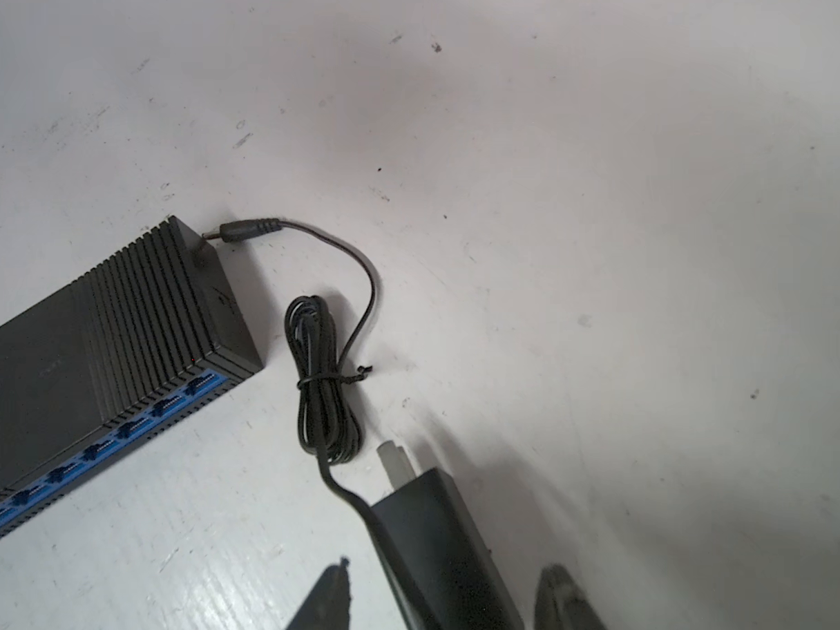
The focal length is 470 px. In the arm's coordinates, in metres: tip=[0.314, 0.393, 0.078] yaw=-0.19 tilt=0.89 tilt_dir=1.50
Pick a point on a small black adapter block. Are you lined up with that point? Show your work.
Small black adapter block: at (444, 582)
Where the gripper would land, going straight down: (457, 575)
Offset right in the image ~ -0.003 m
Offset up in the image ~ -0.002 m
Image right, in the arm's axes = (cos(yaw), sin(yaw)) = (cos(-0.19), sin(-0.19)) = (0.982, -0.189)
Image up, in the arm's axes = (-sin(yaw), cos(yaw)) = (0.189, 0.982)
Move = offset right * image right + offset up * image up = -0.003 * (0.982, -0.189) + (-0.002) * (0.189, 0.982) = (-0.003, -0.001) m
Target = tip + move = (0.314, 0.393) + (-0.003, -0.001) = (0.311, 0.392) m
Distance to move = sqrt((-0.003)**2 + (-0.001)**2) = 0.003 m
Lined up (within 0.02 m)? 0.003 < 0.02, so yes
